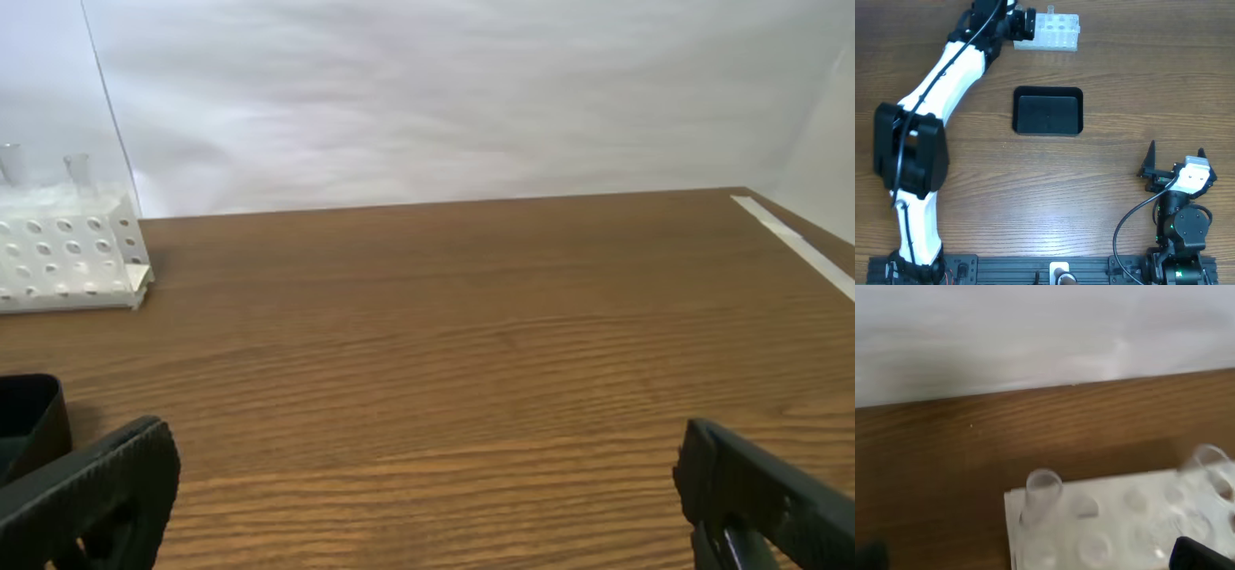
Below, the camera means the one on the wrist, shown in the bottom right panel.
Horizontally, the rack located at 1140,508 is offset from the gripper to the right.
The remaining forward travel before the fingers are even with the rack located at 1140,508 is 65mm.
